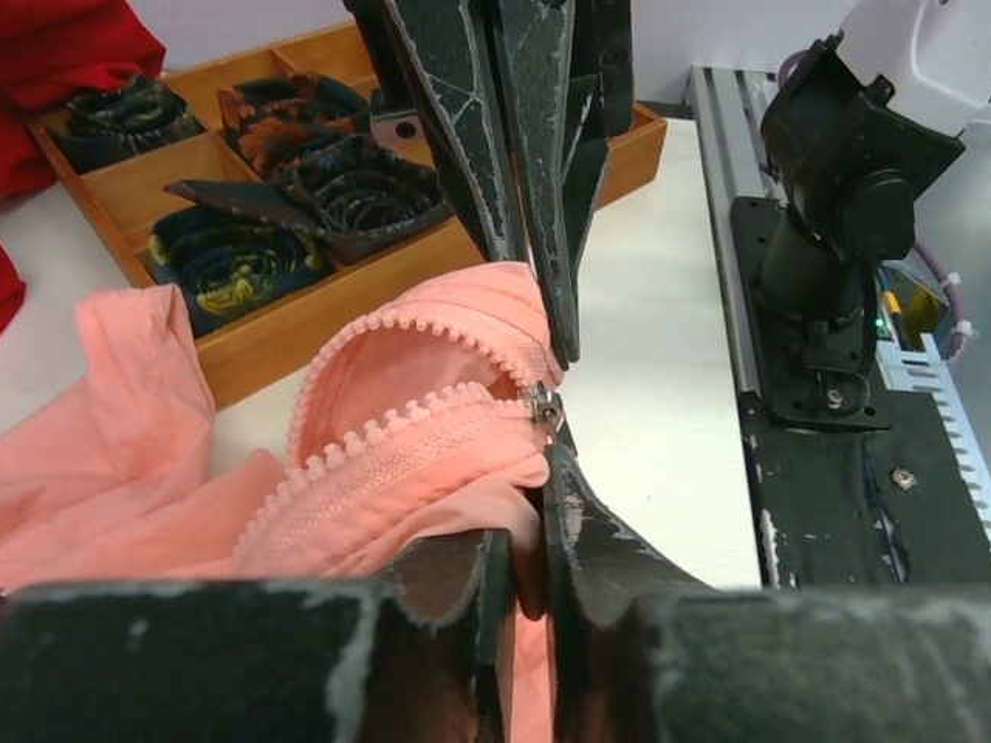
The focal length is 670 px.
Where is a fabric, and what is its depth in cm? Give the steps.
Pixel: (130, 119)
Endpoints: (56, 143), (182, 99)
Span in pixels = √((182 - 56)² + (143 - 99)²) = 133 px
Real span ≈ 7.9 cm
Depth = focal length × real span / span in pixels = 670 × 7.9 / 133 = 39.8 cm
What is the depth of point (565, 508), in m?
0.10
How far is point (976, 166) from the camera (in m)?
0.55
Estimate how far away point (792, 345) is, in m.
0.40
